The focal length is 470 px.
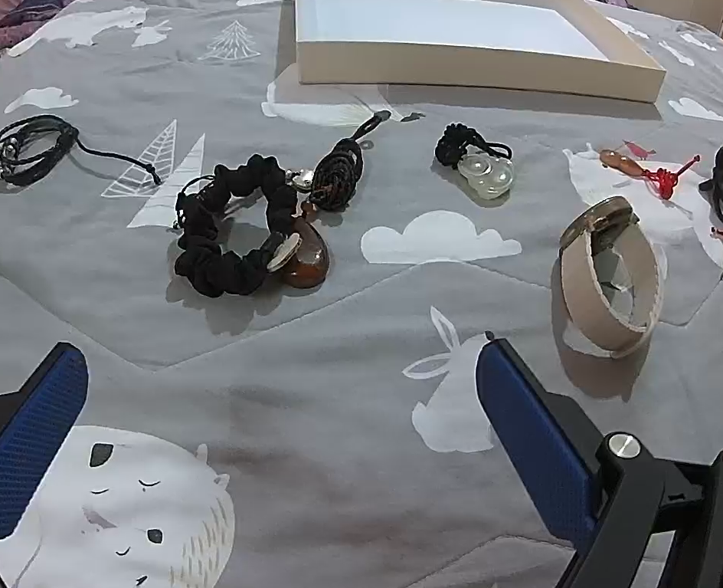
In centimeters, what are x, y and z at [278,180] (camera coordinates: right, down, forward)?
(-3.9, -5.3, 21.6)

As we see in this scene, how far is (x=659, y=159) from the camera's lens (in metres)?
0.296

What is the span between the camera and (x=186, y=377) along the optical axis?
0.180 m

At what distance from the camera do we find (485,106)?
1.032 ft

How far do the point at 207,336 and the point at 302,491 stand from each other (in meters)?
0.078

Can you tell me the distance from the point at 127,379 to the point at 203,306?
47mm

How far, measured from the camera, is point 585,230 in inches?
7.99

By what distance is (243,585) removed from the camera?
13.6 centimetres

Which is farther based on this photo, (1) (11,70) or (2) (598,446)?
(1) (11,70)

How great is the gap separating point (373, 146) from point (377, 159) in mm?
12

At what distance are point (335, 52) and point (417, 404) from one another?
0.243 m

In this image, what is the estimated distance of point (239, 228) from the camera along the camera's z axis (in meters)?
0.231

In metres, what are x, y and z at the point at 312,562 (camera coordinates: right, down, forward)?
(-0.013, 0.092, 0.143)

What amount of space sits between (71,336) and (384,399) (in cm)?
13.9

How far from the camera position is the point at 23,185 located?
0.773 ft

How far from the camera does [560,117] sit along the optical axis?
0.315m

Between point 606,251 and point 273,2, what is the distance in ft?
1.325

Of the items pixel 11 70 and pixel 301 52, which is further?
pixel 11 70

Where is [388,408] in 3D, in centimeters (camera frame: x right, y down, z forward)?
(1.1, 4.5, 18.0)

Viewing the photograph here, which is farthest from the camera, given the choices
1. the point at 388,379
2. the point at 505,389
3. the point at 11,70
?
the point at 11,70

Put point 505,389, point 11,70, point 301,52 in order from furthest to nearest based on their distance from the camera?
point 11,70, point 301,52, point 505,389

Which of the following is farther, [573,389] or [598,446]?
[573,389]

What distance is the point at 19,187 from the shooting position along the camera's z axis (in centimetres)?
23.5
